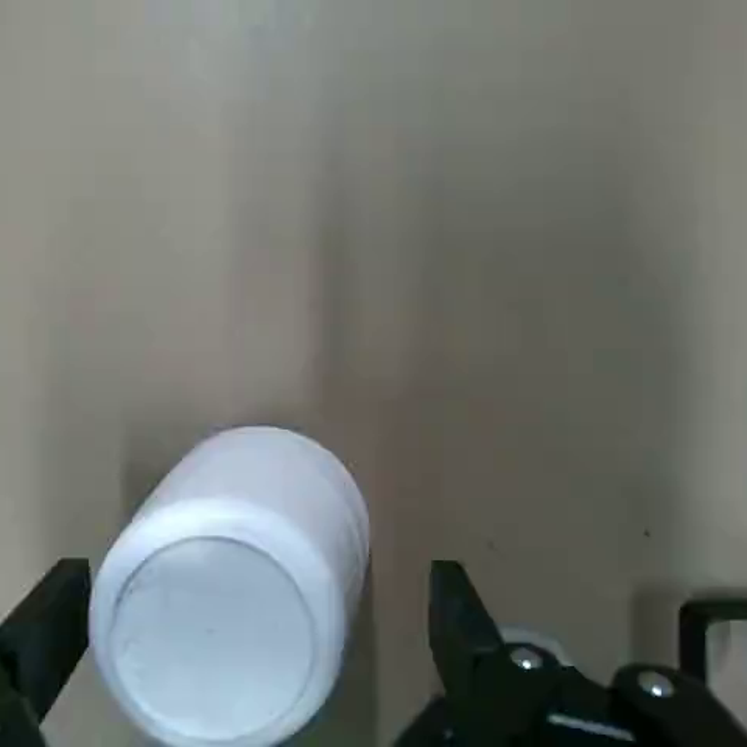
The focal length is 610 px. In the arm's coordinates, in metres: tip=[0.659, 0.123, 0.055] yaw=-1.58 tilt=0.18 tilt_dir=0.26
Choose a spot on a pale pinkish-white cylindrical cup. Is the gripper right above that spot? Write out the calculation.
Pale pinkish-white cylindrical cup: at (231, 593)
Where the gripper would land: (264, 577)
Gap right in the picture ≈ -0.004 m
Gap up in the picture ≈ 0.005 m, after correcting for the viewing angle (in raw pixels, the point is below the landing spot)
Picture right, in the arm's axes = (cos(yaw), sin(yaw)) = (cos(-1.58), sin(-1.58)) = (-0.009, -1.000)
Picture up, in the arm's axes = (-sin(yaw), cos(yaw)) = (1.000, -0.009)
Move = gap right × picture right + gap up × picture up = -0.004 × (-0.009, -1.000) + 0.005 × (1.000, -0.009) = (0.005, 0.004) m
New position = tip + move = (0.659, 0.123) + (0.005, 0.004) = (0.664, 0.127) m
Length of the move = √(0.005² + 0.004²) = 0.006 m
Lined up (within 0.02 m)? 0.006 < 0.02, so yes
